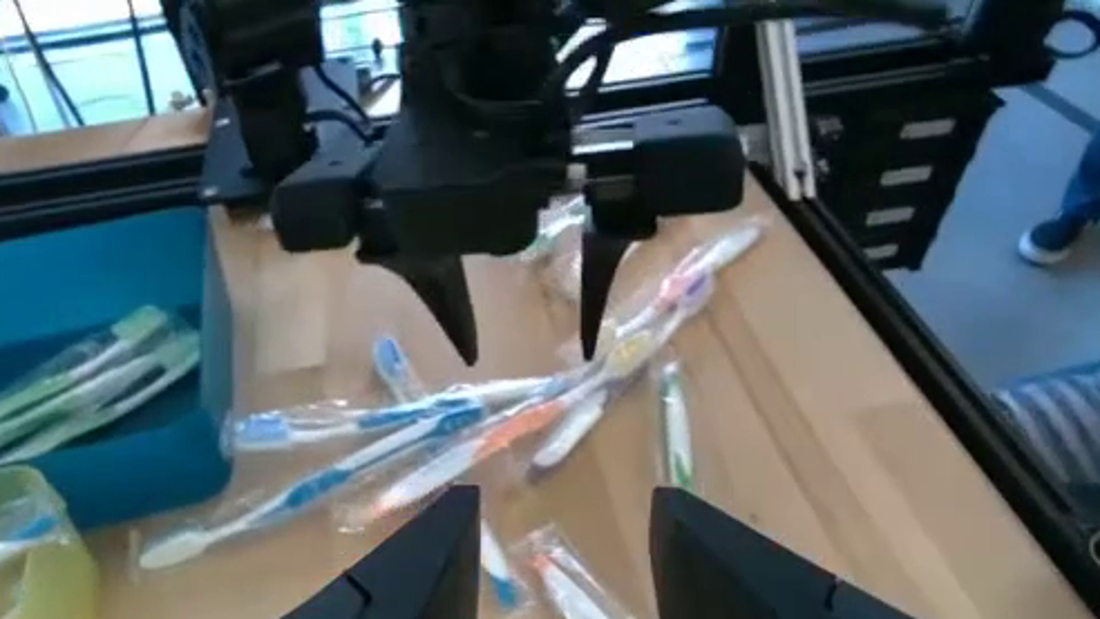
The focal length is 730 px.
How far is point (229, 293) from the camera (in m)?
0.49
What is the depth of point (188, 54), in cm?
49.8
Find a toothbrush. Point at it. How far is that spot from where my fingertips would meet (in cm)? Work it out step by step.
Where the fingertips would meet: at (563, 517), depth ~ 11.0 cm
Toothbrush: at (188, 541), depth ~ 36.4 cm
Ahead = object depth - fingertip depth = 36.4 - 11.0 = 25.4 cm
Right of the fingertips ~ -16.5 cm
Down from the fingertips ~ 5.7 cm
Total distance = sqrt(ahead**2 + right**2 + down**2) = sqrt(25.4**2 + (-16.5)**2 + 5.7**2) = 30.8 cm
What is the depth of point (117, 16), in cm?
279.0
